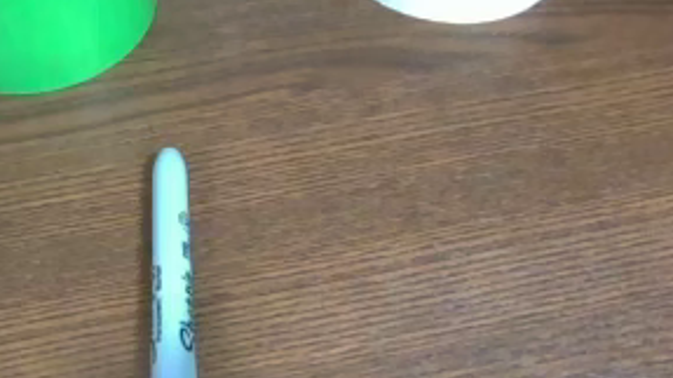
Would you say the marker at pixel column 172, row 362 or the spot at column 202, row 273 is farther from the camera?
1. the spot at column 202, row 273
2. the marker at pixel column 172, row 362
1
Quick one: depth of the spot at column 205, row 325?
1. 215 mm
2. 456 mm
1
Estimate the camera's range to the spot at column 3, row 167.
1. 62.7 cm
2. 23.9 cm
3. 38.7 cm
2
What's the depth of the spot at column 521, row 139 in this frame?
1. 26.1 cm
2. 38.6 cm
1
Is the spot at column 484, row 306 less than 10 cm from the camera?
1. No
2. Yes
1
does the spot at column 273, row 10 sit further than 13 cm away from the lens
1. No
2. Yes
2
